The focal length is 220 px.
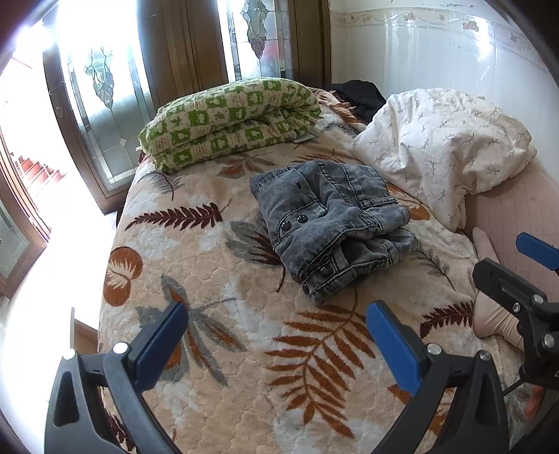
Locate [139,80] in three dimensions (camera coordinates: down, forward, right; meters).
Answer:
(-0.822, 0.700, -0.704)

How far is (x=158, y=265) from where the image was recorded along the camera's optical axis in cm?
30.2

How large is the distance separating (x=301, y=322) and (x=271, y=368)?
0.07 meters

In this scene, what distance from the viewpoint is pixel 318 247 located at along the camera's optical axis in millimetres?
220

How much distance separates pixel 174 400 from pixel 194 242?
237 millimetres

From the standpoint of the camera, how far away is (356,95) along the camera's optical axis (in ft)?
1.89

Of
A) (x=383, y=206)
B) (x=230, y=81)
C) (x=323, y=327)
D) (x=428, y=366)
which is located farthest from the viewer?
(x=230, y=81)

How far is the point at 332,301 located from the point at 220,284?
149 millimetres

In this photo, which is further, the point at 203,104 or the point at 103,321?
the point at 203,104

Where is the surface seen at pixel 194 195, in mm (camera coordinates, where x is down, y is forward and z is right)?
(-90, 404, -166)

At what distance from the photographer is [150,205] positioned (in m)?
0.40

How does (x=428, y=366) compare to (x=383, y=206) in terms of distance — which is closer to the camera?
(x=428, y=366)

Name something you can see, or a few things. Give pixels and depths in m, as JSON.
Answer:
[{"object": "grey denim pants", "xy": [332, 227], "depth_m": 0.220}, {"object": "white floral duvet", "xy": [440, 147], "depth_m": 0.284}, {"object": "leaf-patterned bedspread", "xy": [217, 349], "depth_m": 0.220}, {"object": "green checked folded quilt", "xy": [231, 119], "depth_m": 0.433}]

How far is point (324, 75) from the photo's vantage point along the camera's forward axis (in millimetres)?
946

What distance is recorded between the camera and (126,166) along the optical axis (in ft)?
3.34

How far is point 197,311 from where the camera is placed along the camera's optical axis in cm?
25.3

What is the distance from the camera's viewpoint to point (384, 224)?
0.25m

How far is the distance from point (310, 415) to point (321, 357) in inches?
2.80
